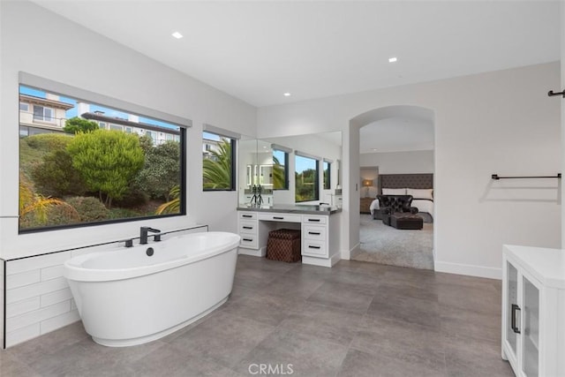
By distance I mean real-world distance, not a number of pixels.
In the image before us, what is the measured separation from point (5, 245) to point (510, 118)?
17.0ft

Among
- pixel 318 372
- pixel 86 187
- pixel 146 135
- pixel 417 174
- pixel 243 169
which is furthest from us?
pixel 417 174

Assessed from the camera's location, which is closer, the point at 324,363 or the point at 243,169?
the point at 324,363

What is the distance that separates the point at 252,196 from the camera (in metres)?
4.83

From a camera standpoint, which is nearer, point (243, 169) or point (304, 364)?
point (304, 364)

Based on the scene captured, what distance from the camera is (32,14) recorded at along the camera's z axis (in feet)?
7.05

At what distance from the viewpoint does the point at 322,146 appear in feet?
14.7

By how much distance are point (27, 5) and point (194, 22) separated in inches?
49.5

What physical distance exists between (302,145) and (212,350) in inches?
137

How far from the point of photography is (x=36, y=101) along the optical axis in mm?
2295

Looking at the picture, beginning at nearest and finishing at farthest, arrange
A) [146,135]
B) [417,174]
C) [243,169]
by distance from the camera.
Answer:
[146,135] → [243,169] → [417,174]

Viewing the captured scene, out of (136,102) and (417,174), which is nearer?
(136,102)

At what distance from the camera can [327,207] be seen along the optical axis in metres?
4.31

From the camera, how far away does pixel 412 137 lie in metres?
7.86

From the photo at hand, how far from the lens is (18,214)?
2.09 meters

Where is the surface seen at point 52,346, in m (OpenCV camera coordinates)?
(-1.62, 1.11, 1.90)

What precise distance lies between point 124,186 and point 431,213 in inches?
315

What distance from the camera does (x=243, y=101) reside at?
462cm

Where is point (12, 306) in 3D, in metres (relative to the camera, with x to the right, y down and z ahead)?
(-1.89, 0.83, 1.89)

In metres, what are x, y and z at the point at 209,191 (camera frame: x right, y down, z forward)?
(-1.08, 0.04, 3.98)

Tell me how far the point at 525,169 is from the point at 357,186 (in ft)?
7.10

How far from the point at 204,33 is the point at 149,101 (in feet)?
3.42

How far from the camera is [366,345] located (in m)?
1.92
